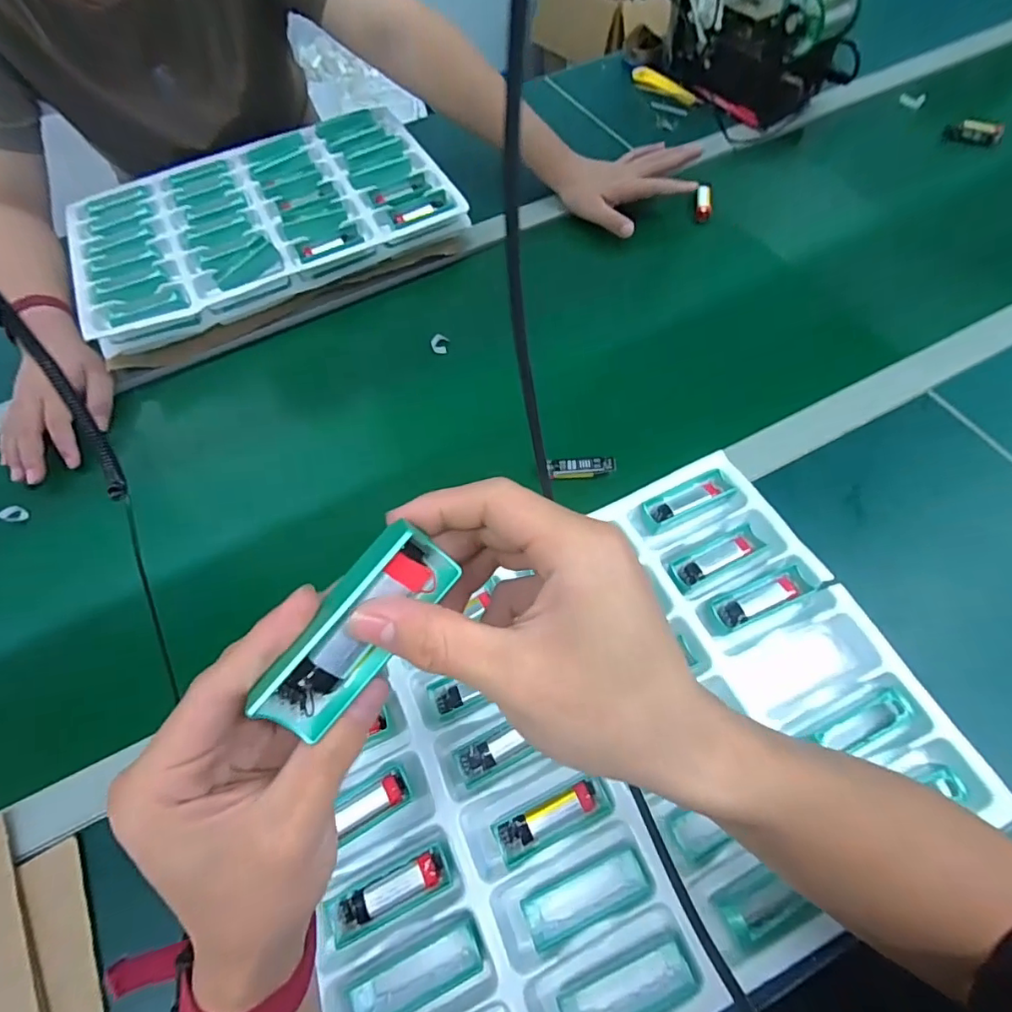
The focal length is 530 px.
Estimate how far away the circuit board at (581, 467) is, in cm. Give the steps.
Endpoints: (548, 470), (615, 465)
Physical size ≈ 6.6 cm
Apparent size = √((615 − 548)² + (470 − 465)²) = 67 px
Depth = focal length × physical size / apparent size = 530 × 6.6 / 67 = 52.2 cm
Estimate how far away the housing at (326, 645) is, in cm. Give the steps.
Endpoints: (428, 536), (270, 722)
Physical size ≈ 8.5 cm
Apparent size = √((428 − 270)² + (722 − 536)²) = 244 px
Depth = focal length × physical size / apparent size = 530 × 8.5 / 244 = 18.5 cm
